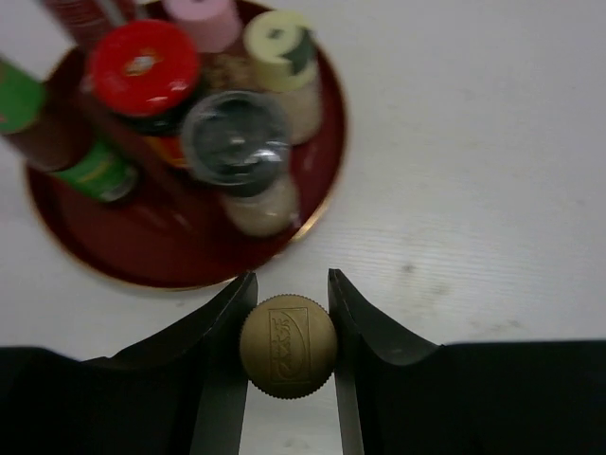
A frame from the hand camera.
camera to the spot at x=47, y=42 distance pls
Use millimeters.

around 400 mm

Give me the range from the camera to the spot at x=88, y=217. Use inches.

around 13.4 in

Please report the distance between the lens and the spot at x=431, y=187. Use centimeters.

around 34.5 cm

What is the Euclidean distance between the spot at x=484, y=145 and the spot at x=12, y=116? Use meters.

around 0.370 m

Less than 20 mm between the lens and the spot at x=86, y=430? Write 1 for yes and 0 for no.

0

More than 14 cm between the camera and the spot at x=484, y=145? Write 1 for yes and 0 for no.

1

